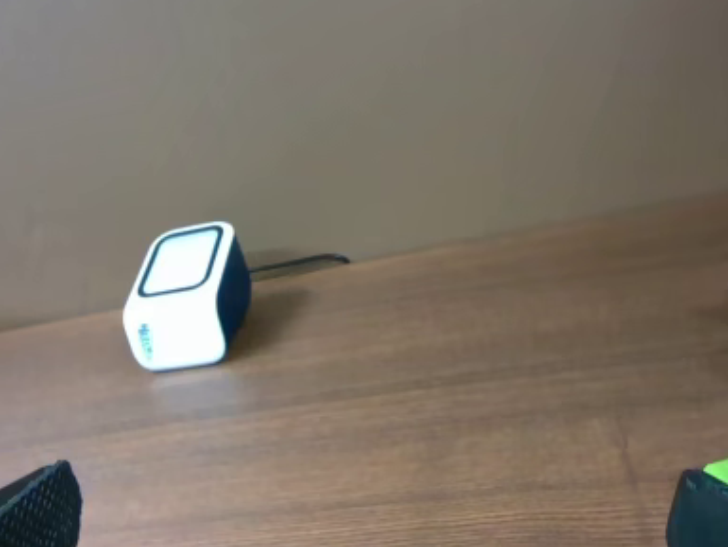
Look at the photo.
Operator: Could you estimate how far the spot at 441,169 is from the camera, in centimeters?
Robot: 59.8 cm
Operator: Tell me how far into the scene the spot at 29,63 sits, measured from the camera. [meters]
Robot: 0.587 m
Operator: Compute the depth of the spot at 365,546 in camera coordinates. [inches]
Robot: 12.5 in
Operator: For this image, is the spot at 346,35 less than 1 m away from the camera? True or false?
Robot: True
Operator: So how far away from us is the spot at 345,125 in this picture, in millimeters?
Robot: 587 mm
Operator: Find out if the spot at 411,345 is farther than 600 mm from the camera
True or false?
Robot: False
